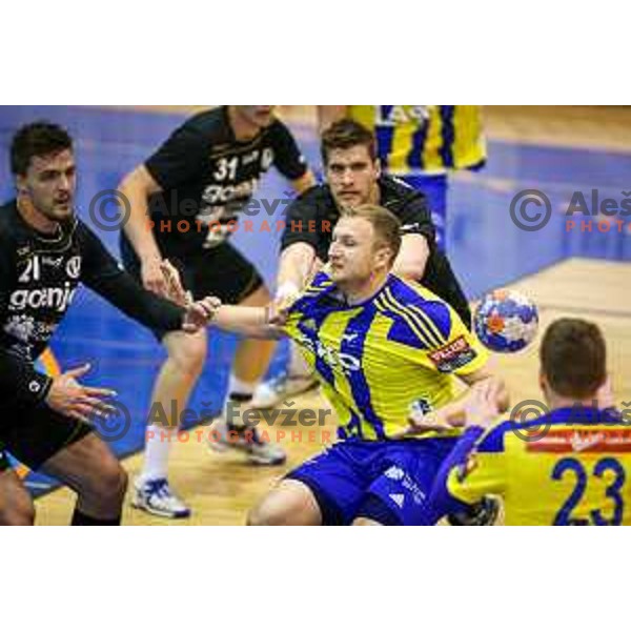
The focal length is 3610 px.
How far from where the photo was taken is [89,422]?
45.6ft

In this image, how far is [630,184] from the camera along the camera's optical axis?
45.0ft

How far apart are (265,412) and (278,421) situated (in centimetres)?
46

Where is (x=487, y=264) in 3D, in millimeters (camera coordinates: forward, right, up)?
(14672, 698, 207)

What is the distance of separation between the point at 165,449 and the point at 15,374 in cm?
107

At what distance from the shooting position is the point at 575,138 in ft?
50.1

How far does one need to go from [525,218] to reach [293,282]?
4.12 feet

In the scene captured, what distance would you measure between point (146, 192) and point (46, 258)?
2.64ft

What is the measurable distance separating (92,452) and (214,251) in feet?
3.71

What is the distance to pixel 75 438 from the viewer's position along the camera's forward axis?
13.6m

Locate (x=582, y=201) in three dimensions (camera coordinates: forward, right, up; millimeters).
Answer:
(14398, 1062, 455)

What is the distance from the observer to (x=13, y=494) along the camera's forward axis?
1355 centimetres

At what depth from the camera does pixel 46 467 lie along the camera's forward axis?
13641 millimetres

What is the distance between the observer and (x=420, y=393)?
13.3 meters

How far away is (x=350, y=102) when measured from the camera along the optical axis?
45.3 ft

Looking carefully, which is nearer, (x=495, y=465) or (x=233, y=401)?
(x=495, y=465)

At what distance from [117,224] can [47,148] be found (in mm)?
707

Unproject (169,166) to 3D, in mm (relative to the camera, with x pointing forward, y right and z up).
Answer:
(14133, -570, 582)

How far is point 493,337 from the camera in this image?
44.2 feet
